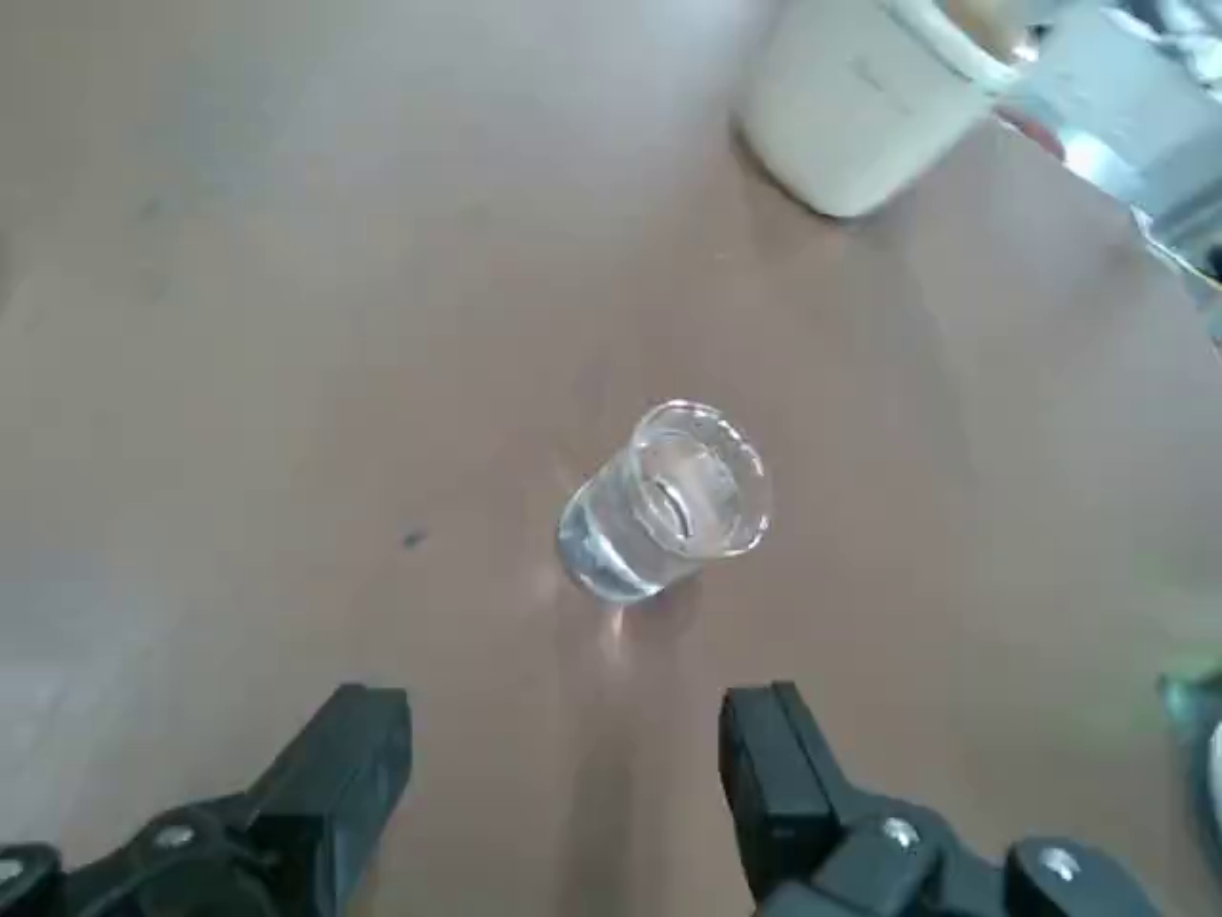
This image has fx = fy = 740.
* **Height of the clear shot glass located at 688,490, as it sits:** 6.6cm
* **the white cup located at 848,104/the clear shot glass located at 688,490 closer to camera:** The clear shot glass
